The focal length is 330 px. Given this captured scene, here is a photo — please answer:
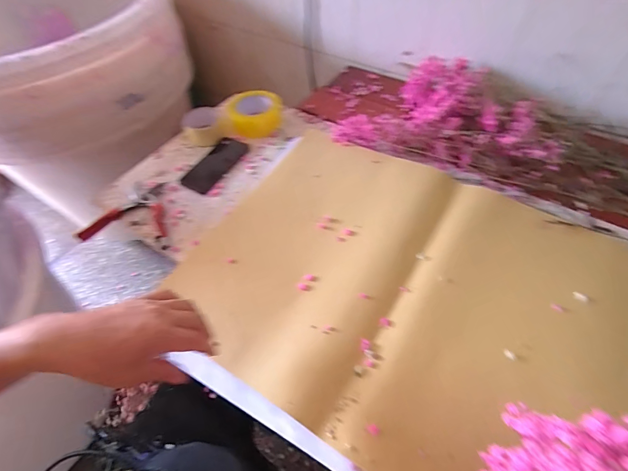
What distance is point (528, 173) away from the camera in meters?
0.64

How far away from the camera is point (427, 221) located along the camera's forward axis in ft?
1.88

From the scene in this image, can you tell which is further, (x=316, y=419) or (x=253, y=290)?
(x=253, y=290)

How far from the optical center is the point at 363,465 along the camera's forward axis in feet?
1.23

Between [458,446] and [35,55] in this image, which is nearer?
[458,446]

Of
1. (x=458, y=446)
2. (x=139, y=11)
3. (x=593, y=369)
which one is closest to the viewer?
(x=458, y=446)

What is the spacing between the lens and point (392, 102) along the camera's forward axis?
83.9cm

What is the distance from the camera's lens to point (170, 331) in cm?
33.2

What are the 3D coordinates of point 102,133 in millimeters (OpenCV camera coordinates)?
(-539, -261, 838)

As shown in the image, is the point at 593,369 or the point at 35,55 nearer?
the point at 593,369

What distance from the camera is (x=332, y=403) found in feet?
1.37

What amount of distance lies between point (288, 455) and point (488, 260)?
0.75 meters

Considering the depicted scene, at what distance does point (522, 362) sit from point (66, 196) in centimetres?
126.0

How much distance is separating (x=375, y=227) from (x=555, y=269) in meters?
0.28

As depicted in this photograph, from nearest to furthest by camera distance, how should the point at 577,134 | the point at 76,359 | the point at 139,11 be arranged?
the point at 76,359 < the point at 577,134 < the point at 139,11

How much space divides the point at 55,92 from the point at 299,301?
749 millimetres

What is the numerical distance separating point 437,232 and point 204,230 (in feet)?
1.37

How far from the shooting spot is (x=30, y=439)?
0.55 m

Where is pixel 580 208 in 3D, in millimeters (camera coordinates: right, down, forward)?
(495, -50, 611)

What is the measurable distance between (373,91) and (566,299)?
642 millimetres

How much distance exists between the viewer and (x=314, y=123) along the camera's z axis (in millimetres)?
807

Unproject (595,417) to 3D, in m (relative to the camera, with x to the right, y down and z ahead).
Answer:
(0.238, 0.154, 0.278)

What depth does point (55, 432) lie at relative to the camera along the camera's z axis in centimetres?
56.9
